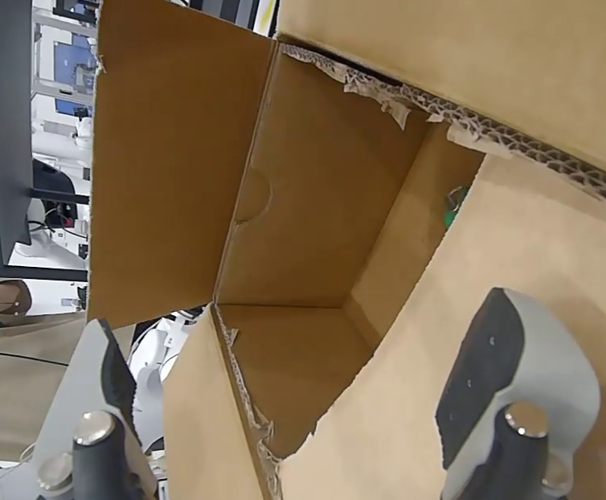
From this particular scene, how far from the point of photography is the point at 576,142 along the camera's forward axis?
0.282 feet

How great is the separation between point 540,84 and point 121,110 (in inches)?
9.13

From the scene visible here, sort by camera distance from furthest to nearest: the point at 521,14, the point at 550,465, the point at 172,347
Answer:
the point at 172,347
the point at 521,14
the point at 550,465

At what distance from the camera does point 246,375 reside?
0.306m

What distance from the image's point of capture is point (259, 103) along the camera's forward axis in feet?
0.901

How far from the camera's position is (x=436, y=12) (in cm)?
12.5

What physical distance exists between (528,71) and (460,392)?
3.24 inches

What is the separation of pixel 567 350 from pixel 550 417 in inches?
0.56

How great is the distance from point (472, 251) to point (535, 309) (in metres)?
0.034

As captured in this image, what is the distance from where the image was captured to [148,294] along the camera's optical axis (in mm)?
322

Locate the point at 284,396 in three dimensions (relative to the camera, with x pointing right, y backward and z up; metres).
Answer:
(-0.016, -0.296, -0.114)

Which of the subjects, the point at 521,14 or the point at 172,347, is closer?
the point at 521,14

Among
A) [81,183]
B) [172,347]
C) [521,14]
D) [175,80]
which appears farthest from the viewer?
[81,183]

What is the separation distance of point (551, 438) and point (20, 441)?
104.9cm

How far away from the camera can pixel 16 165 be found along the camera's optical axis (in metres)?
0.752

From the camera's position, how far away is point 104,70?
23.0 centimetres

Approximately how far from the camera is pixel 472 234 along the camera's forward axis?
0.117m

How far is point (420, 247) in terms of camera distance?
0.341 m

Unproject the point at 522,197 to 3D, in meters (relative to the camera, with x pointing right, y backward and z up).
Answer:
(0.059, -0.103, 0.014)

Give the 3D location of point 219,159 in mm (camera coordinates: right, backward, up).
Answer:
(-62, -287, 65)

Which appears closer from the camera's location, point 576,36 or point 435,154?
point 576,36

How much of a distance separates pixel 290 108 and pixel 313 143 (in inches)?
1.27
